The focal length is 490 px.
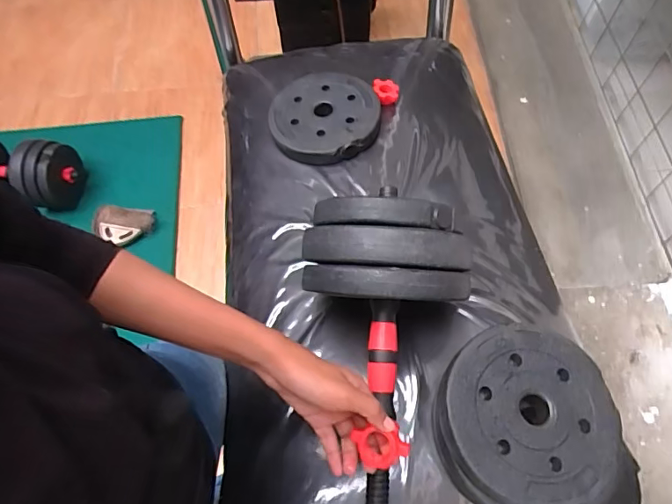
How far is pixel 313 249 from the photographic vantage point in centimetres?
52.4

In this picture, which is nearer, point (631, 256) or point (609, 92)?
point (631, 256)

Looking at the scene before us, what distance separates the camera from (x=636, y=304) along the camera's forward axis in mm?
1205

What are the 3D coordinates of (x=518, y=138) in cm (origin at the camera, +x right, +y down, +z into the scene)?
(55.2, -34.4, 145.5)

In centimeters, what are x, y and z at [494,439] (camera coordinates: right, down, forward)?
(15.5, 18.2, 48.2)

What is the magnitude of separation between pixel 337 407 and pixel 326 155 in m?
0.408

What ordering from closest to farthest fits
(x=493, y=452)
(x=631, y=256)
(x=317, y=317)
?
(x=493, y=452) < (x=317, y=317) < (x=631, y=256)

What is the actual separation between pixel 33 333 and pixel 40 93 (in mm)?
1845

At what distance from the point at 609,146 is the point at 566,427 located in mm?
1190

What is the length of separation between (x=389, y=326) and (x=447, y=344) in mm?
108

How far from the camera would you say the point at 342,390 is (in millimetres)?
409

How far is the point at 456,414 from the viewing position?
1.616 ft

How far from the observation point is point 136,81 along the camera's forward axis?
1736mm

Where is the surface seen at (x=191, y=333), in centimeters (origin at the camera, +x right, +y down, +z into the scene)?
(-12.1, 6.8, 42.0)

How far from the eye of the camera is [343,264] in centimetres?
49.1

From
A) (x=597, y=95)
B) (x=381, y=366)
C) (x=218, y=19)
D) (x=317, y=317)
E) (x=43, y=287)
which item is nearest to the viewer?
(x=43, y=287)

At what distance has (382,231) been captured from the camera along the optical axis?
0.478 meters

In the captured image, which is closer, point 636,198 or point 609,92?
point 636,198

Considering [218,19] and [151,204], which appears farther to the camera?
[151,204]

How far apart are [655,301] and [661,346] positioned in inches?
4.54

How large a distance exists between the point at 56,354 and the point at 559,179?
1.428 m

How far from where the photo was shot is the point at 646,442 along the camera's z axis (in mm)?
1086

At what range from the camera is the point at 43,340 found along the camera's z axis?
0.246 meters
